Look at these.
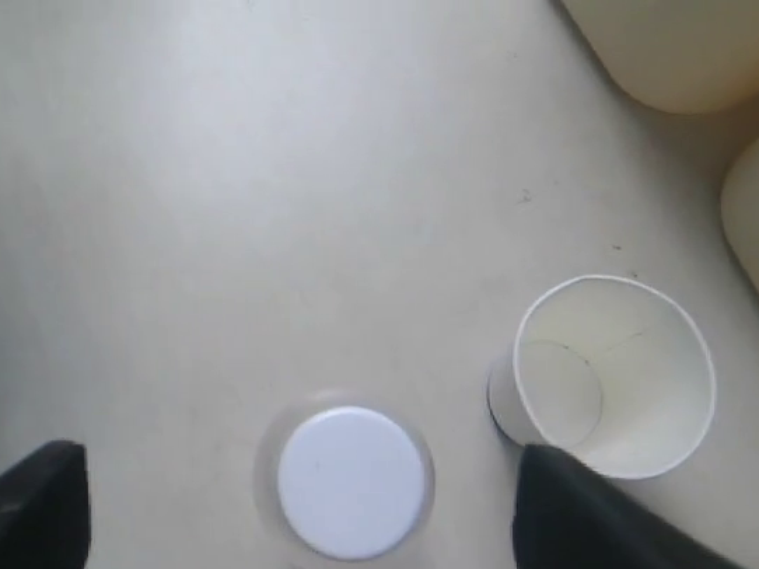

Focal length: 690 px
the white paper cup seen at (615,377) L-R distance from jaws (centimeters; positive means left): -14.3
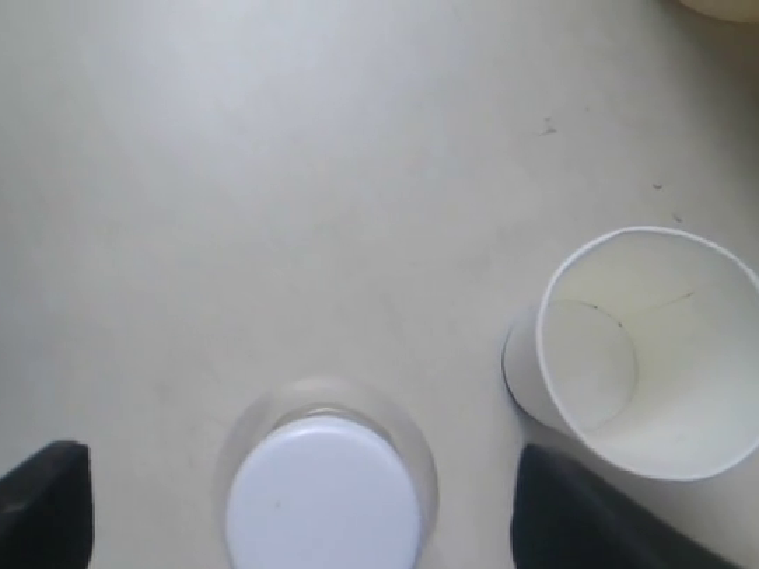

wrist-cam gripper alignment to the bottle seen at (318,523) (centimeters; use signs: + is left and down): [-0.2, +1.4]
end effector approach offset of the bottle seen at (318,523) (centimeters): 0.9
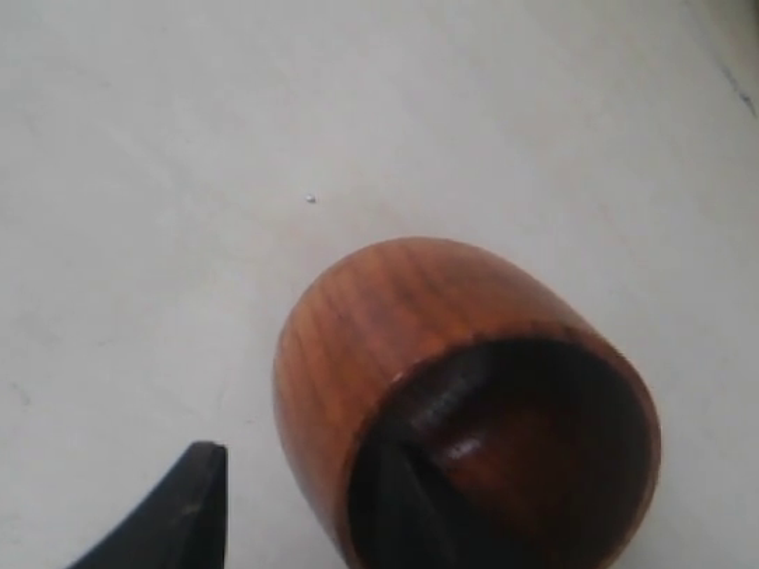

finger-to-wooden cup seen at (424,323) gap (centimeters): 3.7
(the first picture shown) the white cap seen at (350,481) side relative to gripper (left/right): right
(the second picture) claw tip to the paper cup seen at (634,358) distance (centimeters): 21.3
